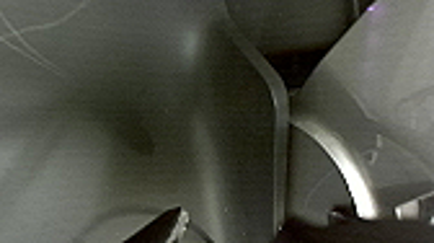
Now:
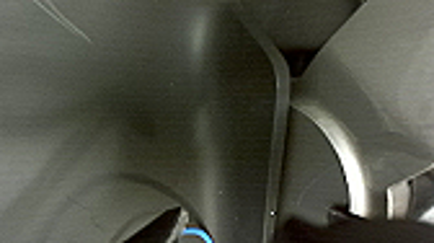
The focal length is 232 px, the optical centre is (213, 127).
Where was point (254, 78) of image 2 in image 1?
[251, 99]
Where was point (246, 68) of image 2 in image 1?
[242, 89]
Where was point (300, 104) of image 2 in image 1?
[298, 119]
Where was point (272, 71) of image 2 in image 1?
[269, 92]
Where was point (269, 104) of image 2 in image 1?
[269, 125]
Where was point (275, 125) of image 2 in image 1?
[276, 145]
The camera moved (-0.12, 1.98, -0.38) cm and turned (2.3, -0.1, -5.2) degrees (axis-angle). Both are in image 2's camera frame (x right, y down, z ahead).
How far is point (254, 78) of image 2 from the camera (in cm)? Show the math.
In image 1: (251, 99)
Lens distortion: small
Corrected for the turn = (251, 99) rotated by (-2.3, 0.1, 5.2) degrees = (253, 112)
Parallax in y = 112 - 78 = 34 px
Pixels from centre = 112 - 127 = -15 px
Depth = (focal length * move down - pixels from centre * move ahead) / parallax = (232 * 1.98 - (-15) * (-0.38)) / 34 = (459.36 - 5.7) / 34 = 453.66 / 34 = 13.3 cm
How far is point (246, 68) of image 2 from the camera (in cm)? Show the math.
In image 1: (242, 89)
Lens distortion: small
Corrected for the turn = (242, 89) rotated by (-2.3, 0.1, 5.2) degrees = (245, 101)
Parallax in y = 101 - 68 = 33 px
Pixels from centre = 101 - 127 = -26 px
Depth = (focal length * move down - pixels from centre * move ahead) / parallax = (232 * 1.98 - (-26) * (-0.38)) / 33 = (459.36 - 9.88) / 33 = 449.48 / 33 = 13.6 cm
